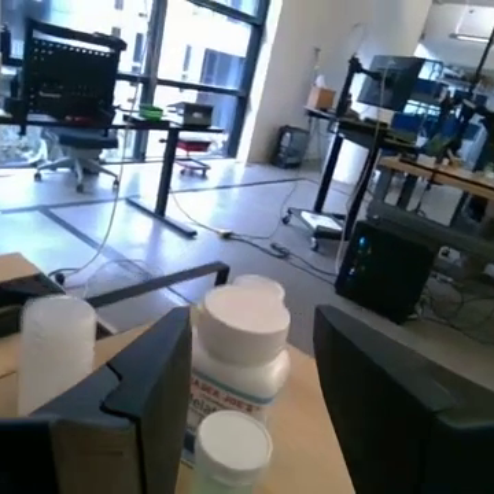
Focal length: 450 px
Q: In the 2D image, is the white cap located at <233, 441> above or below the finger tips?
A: below
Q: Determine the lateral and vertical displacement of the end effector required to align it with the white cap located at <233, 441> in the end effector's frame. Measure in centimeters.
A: left 0.5, then down 6.1
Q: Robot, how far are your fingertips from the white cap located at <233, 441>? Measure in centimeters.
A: 6.5
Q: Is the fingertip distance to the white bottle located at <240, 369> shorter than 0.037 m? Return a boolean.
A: false
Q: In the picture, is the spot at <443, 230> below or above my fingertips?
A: above
